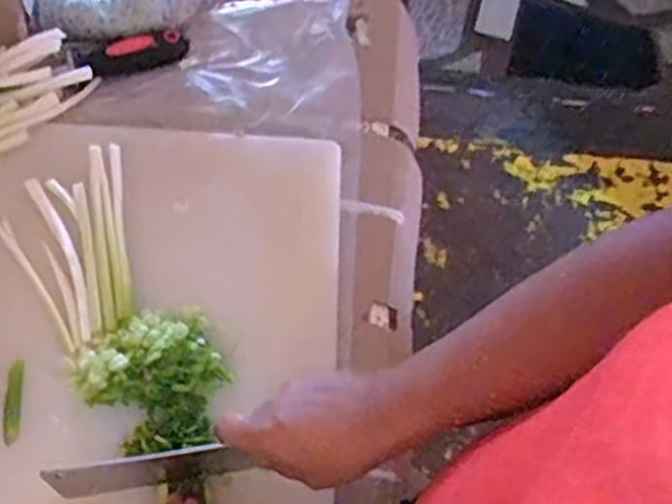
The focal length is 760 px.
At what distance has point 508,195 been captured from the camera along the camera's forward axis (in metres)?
1.644

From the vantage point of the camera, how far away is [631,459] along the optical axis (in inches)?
10.13

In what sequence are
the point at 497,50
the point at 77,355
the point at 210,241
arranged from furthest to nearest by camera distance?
the point at 497,50 → the point at 210,241 → the point at 77,355

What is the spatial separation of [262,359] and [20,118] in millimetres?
314

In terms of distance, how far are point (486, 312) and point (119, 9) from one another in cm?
47.2

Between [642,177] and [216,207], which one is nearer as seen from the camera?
[216,207]

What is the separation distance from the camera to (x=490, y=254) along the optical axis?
161.1 centimetres

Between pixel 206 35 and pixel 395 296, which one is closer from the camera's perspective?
pixel 395 296

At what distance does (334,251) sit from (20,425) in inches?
11.96

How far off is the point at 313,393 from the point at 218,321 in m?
0.159

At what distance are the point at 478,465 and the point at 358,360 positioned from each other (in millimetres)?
245

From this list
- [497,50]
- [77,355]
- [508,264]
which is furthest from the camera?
[497,50]

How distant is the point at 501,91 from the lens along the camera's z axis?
181.6cm

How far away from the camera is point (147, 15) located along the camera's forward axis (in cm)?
73.2

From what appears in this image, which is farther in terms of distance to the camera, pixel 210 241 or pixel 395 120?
pixel 395 120

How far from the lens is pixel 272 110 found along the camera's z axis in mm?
720

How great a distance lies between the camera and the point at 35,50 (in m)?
0.694

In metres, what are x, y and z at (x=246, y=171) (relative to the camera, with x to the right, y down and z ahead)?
(-0.082, -0.071, 0.683)

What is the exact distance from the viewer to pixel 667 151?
182.3cm

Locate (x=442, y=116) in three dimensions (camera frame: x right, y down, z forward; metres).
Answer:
(0.238, -0.309, 1.849)

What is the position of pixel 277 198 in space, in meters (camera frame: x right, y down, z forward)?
(-0.054, -0.046, 0.681)

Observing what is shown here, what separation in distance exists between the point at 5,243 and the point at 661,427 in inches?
21.13

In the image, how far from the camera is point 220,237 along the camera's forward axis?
654 millimetres
